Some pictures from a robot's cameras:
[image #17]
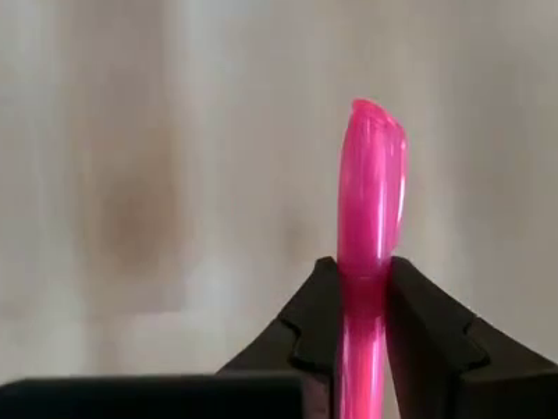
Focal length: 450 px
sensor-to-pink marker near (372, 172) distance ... 9.3 centimetres
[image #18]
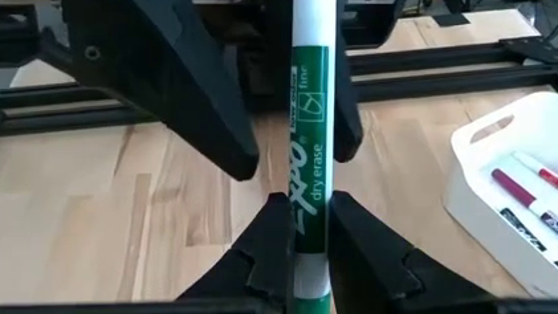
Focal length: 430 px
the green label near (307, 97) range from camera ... 9.4 centimetres
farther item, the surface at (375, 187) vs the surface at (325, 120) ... the surface at (375, 187)
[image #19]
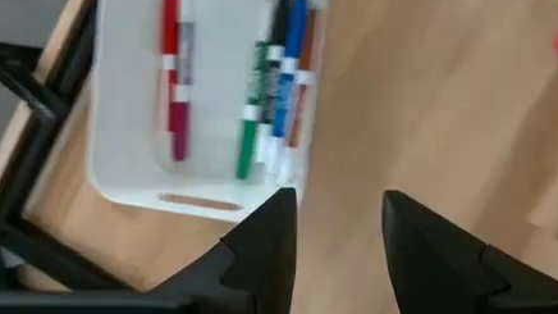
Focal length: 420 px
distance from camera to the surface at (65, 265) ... 35.6 centimetres
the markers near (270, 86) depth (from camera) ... 31.5 centimetres
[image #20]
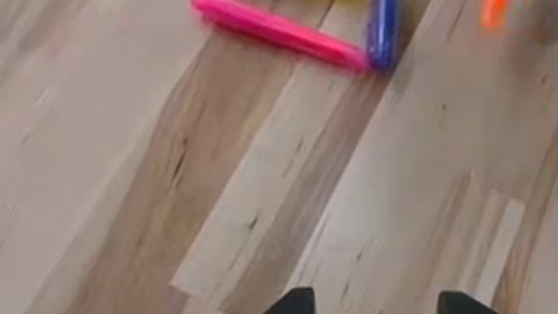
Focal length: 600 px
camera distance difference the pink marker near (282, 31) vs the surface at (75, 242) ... 4.0 centimetres
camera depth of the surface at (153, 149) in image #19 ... 34.1 centimetres
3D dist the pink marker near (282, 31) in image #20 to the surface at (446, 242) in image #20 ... 12.8 centimetres
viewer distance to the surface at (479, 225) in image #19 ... 30.8 centimetres
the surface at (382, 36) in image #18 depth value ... 20.4 centimetres
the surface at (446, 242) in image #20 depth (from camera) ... 27.4 centimetres
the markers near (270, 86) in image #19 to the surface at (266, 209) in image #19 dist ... 23.3 centimetres
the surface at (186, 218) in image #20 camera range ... 26.6 centimetres
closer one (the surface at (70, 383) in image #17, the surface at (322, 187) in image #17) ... the surface at (70, 383) in image #17
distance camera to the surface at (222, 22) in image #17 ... 15.5 centimetres
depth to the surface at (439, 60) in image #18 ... 56.5 centimetres
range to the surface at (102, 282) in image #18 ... 39.0 centimetres
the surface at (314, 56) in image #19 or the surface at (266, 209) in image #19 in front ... the surface at (266, 209) in image #19
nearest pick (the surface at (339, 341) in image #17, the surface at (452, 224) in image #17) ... the surface at (339, 341) in image #17
